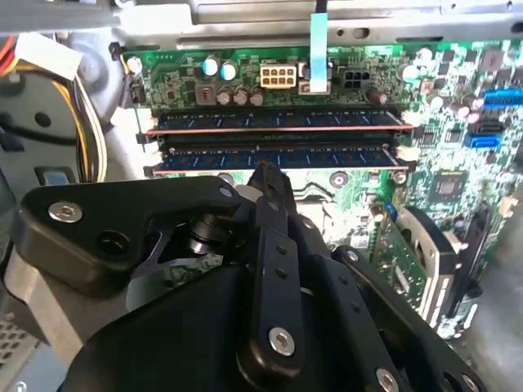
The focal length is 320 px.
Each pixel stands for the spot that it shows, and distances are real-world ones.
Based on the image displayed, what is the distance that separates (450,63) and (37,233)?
202 mm

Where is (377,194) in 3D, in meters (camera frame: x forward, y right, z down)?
(0.217, 0.079, 0.000)

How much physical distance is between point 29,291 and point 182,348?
36mm

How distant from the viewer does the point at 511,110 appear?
0.610 ft

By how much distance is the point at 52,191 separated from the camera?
0.072 m

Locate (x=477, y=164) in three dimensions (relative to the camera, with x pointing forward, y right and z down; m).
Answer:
(0.204, 0.138, -0.020)

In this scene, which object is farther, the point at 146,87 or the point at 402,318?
the point at 146,87

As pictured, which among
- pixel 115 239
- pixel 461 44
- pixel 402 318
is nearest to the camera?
pixel 115 239

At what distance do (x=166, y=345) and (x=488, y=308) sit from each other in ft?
0.915

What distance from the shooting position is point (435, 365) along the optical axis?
0.253 ft

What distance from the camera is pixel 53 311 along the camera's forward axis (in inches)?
2.44

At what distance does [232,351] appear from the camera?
0.206ft

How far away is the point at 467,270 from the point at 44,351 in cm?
26.5

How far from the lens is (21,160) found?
22.0 centimetres

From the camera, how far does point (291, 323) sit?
6.7cm

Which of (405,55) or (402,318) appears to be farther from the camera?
(405,55)

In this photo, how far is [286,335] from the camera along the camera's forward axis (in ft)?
0.209
